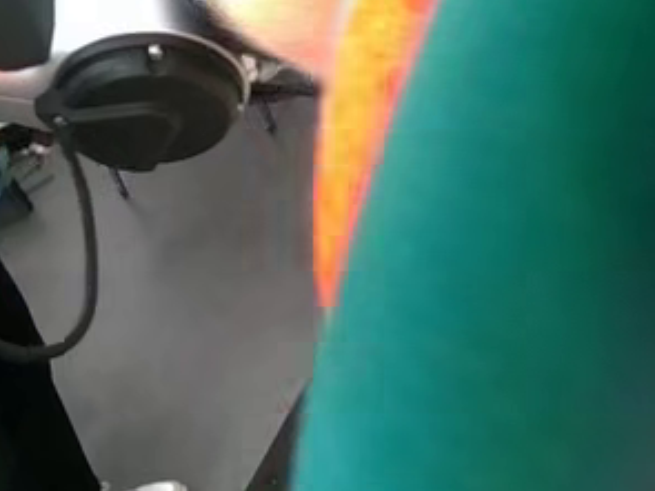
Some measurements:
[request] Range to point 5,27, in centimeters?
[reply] About 28.7 centimeters from the camera.
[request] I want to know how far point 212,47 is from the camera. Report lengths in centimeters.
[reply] Roughly 30.0 centimeters.
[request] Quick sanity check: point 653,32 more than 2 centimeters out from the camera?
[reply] yes
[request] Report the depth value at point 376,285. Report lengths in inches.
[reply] It's 1.9 inches away.
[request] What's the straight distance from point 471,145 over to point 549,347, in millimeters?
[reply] I get 12 millimeters.
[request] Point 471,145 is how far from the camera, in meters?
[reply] The camera is 0.047 meters from point 471,145.
